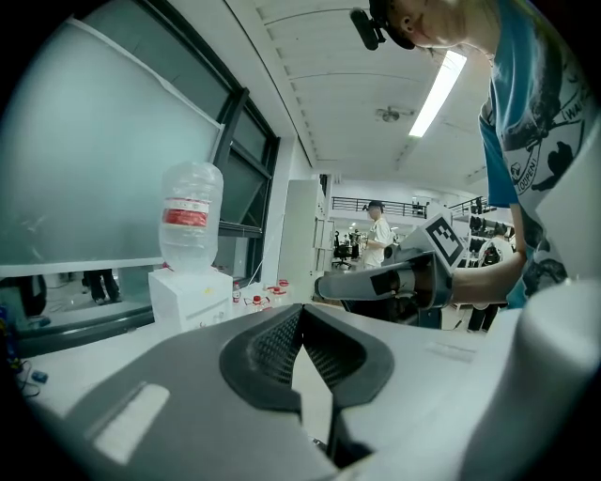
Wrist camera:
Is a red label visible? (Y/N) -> Y.
